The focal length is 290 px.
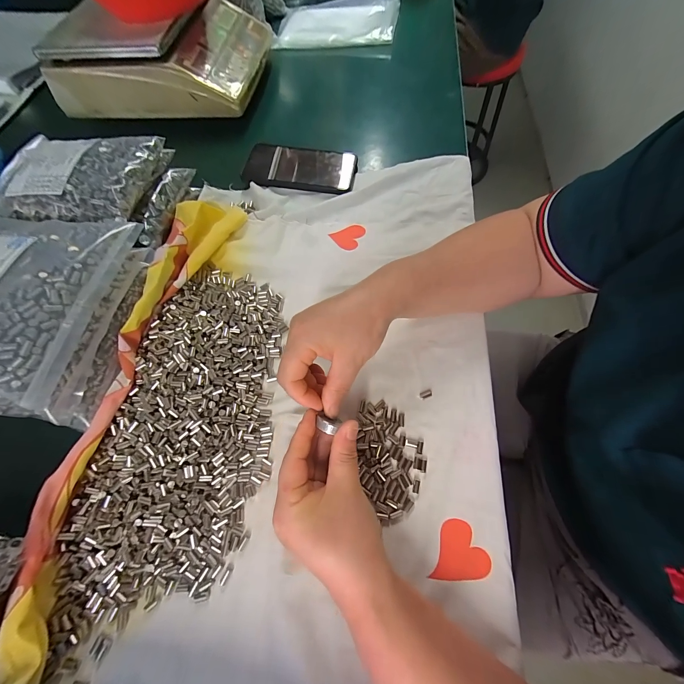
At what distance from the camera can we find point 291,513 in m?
0.194

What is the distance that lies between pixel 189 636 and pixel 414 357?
298 mm

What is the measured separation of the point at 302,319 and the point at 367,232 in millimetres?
217

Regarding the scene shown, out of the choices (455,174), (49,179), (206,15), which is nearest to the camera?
(49,179)

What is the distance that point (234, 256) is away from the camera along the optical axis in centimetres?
37.1

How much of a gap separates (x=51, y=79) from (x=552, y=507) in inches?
37.61

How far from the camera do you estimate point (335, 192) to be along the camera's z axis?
0.413m

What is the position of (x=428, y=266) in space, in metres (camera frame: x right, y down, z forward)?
(0.073, -0.063, 0.245)

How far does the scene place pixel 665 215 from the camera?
0.580ft

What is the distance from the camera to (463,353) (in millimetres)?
300

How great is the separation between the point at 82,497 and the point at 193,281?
0.790 ft

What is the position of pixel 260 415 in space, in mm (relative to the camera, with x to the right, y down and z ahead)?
(-81, 74, 291)

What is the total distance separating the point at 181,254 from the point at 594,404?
0.444m

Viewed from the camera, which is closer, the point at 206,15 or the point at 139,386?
the point at 139,386

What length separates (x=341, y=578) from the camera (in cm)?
18.0

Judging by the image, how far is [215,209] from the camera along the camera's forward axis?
0.389 m

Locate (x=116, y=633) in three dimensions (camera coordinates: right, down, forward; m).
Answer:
(-0.177, 0.228, 0.228)

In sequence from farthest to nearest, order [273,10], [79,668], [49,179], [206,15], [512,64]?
[512,64], [273,10], [206,15], [49,179], [79,668]

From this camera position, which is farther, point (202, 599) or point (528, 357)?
point (528, 357)

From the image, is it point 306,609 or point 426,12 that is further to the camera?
point 426,12

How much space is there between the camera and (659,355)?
0.183 m

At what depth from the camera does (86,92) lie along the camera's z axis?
0.472 metres

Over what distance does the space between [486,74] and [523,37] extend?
0.436ft
